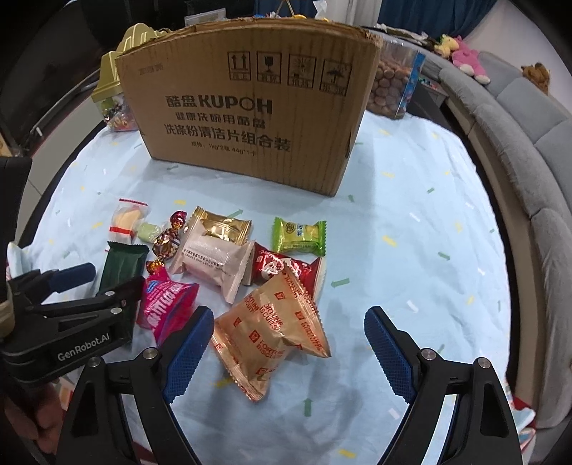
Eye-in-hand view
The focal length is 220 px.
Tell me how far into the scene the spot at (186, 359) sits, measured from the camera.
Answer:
~7.5 cm.
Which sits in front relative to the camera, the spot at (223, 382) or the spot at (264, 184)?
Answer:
The spot at (223, 382).
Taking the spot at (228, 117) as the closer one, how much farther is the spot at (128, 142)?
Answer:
~10.2 cm.
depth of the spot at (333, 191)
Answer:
~20.2 cm.
